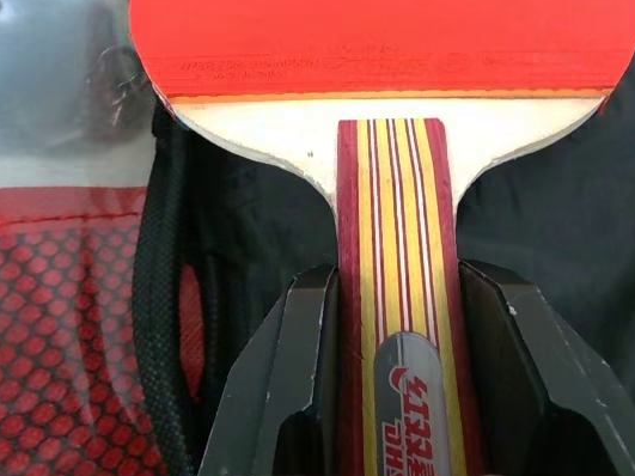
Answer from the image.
Q: What depth does the camera see the spot at pixel x=617, y=77 at? No need to be exact.
A: roughly 11 centimetres
Q: Estimate, in the real 3D scene, the distance from the spot at pixel x=553, y=31 to the spot at pixel x=335, y=107. No need to be exact.
A: roughly 6 centimetres
Q: Depth reading at the spot at pixel x=223, y=266? No need to be exact.
A: roughly 13 centimetres
Q: Not the pixel distance, the real one: how far is the spot at pixel x=223, y=266 from the spot at pixel x=452, y=226? No need to be exact.
A: roughly 7 centimetres
Q: Using depth, how far is the spot at pixel x=617, y=77 from the spot at pixel x=341, y=113? No need to be exact.
A: roughly 7 centimetres
